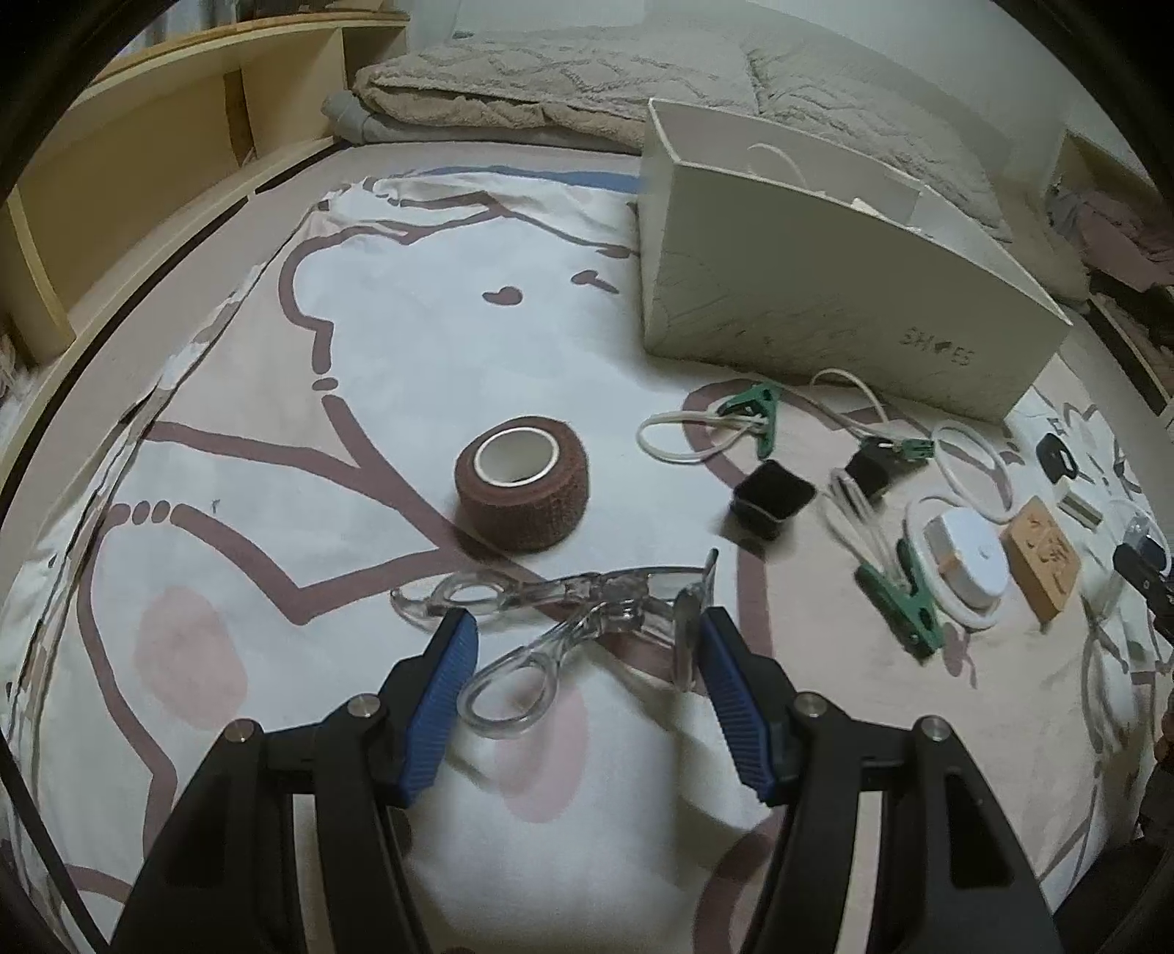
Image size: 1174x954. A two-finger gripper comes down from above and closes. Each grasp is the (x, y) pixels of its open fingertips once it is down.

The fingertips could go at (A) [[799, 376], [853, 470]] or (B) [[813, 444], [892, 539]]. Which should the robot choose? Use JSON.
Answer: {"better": "B", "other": "finger_hits_object"}

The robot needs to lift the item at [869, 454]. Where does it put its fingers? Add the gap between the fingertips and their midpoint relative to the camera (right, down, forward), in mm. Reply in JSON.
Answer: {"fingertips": [[822, 454], [892, 518]], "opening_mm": 46, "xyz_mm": [127, -8, 181]}

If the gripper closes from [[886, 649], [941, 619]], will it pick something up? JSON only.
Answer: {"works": true}

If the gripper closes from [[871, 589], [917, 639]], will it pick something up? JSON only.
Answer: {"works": false, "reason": "too_narrow"}

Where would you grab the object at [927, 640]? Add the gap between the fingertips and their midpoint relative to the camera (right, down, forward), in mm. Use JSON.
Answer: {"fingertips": [[873, 638], [920, 553]], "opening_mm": 59, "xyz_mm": [134, 38, 153]}

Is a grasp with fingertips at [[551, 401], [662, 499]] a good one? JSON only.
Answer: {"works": false, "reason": "misses"}

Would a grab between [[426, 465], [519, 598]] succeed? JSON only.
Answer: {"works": false, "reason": "slips"}

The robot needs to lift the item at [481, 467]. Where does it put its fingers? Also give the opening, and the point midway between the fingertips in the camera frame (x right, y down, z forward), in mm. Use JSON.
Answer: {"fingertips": [[430, 496], [612, 488]], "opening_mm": 68, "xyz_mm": [-22, -4, 163]}

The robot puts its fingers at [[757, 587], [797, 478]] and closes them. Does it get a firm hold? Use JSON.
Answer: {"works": true}

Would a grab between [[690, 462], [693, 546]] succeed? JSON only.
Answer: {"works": false, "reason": "misses"}

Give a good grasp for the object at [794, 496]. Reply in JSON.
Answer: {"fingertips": [[745, 465], [785, 573]]}

